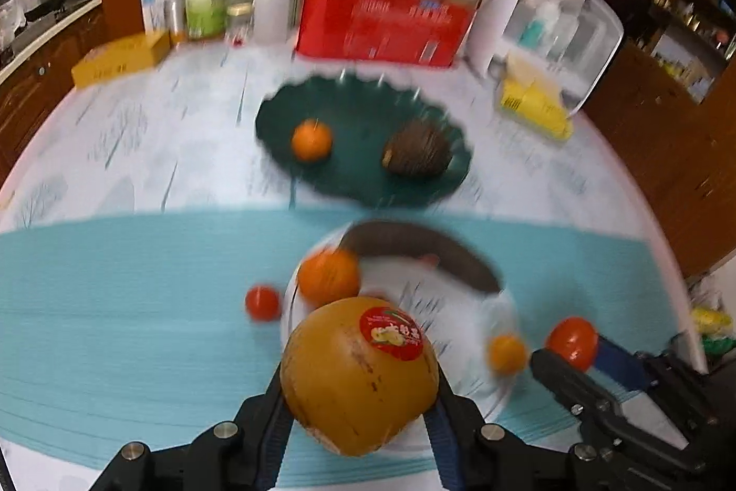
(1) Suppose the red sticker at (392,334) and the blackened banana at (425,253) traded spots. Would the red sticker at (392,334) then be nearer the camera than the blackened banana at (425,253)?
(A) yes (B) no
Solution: (B)
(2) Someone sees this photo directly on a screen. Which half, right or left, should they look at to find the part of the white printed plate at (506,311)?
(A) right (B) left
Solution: (A)
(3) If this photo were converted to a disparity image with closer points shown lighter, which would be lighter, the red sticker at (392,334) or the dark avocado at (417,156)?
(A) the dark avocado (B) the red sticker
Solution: (B)
